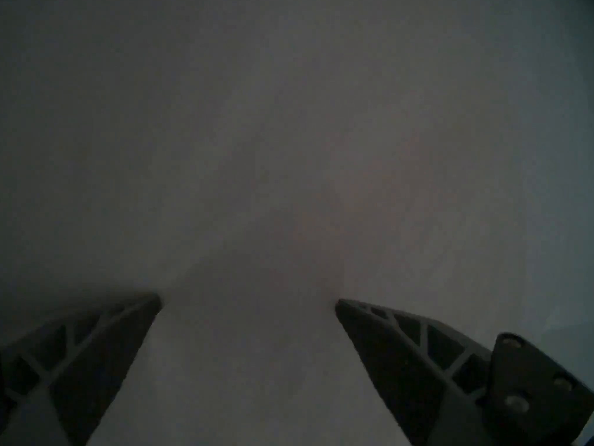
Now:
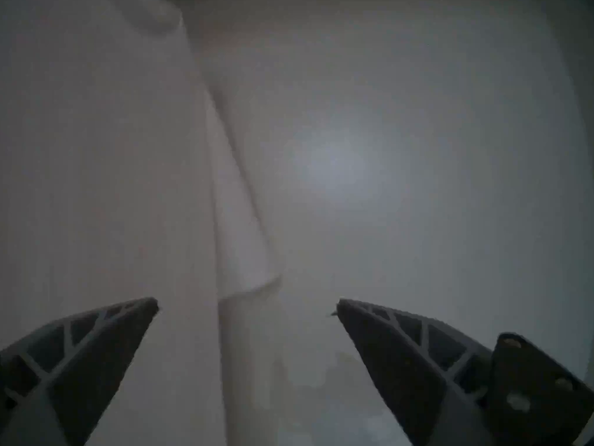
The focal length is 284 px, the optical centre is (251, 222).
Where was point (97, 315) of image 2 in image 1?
on the gripper
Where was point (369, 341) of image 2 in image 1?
on the gripper
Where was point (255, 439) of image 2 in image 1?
hidden
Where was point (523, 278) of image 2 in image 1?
out of view
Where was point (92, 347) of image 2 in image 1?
on the gripper
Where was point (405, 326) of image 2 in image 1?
on the gripper
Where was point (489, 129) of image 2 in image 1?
out of view
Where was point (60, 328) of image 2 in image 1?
on the gripper
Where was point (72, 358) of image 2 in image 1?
on the gripper
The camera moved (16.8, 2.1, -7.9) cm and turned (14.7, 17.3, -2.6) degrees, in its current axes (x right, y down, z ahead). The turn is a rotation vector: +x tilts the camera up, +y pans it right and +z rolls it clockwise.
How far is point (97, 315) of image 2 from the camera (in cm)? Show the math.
Same point in image 1: it moves with the camera, so can't triangulate
Depth by eye ≈ 8.6 cm
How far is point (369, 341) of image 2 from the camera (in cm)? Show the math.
Same point in image 1: it moves with the camera, so can't triangulate
Depth by eye ≈ 9.0 cm
